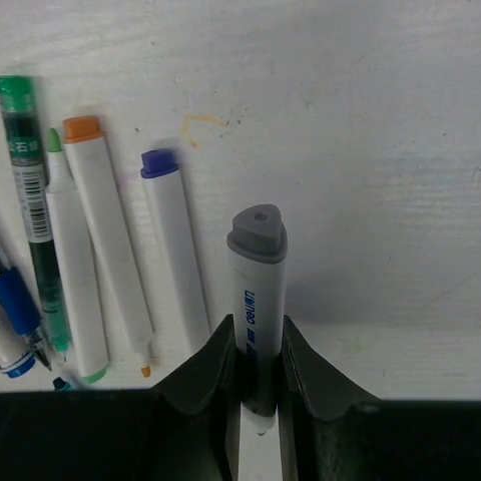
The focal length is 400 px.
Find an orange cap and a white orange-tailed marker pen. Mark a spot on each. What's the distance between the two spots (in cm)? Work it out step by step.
Orange cap: pixel (81, 129), depth ≈ 12.8 cm
White orange-tailed marker pen: pixel (86, 149), depth ≈ 13.1 cm
Offset across the image ≈ 0.6 cm
Depth offset = 13.1 - 12.8 = 0.3 cm
Distance = √(offset across the image² + depth offset²) = √(0.6² + 0.3²) = 0.7 cm
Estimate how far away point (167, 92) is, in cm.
12.5
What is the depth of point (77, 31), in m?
0.121
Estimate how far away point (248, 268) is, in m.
0.088
